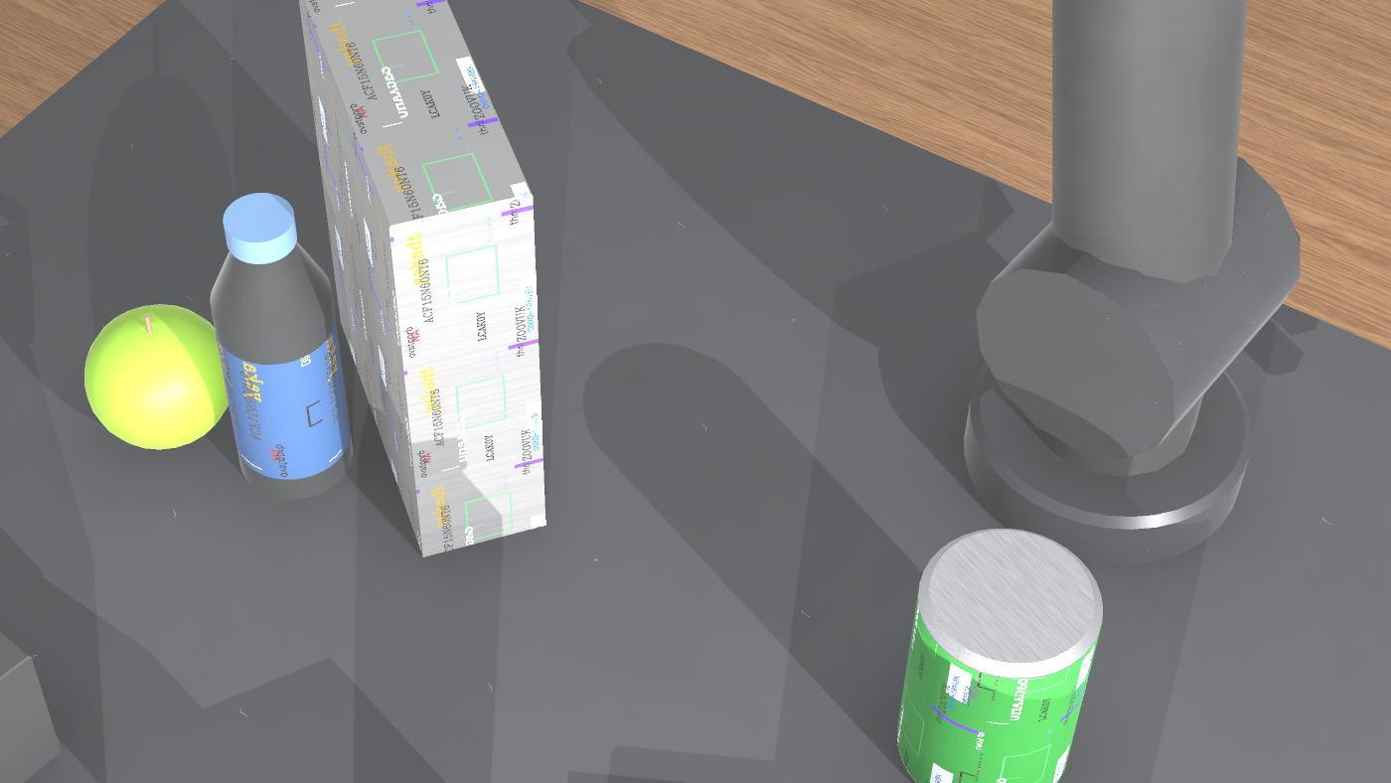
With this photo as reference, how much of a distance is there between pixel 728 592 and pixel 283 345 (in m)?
0.229

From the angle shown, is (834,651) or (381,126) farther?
(834,651)

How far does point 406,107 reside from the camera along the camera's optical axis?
3.285ft

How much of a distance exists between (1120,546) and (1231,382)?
0.107 meters

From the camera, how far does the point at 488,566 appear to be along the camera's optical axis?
1.116 metres

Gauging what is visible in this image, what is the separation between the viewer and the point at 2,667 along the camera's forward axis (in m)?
0.987

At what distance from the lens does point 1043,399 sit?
1.077 meters

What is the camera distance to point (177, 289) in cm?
122.5

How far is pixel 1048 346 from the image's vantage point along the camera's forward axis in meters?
1.052

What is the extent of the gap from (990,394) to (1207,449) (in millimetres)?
103

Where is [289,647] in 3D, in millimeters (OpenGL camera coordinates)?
(-180, -114, -1084)

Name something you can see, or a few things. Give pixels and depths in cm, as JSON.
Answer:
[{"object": "box", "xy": [431, 263], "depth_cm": 97.9}]

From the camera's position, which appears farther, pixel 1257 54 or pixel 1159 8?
pixel 1257 54

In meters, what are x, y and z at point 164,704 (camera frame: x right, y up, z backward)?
(-0.231, -0.136, -1.063)

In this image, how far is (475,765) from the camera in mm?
1046

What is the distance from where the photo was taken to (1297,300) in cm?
253.9

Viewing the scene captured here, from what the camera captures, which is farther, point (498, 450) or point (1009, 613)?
point (498, 450)

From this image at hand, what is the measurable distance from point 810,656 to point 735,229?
10.59 inches
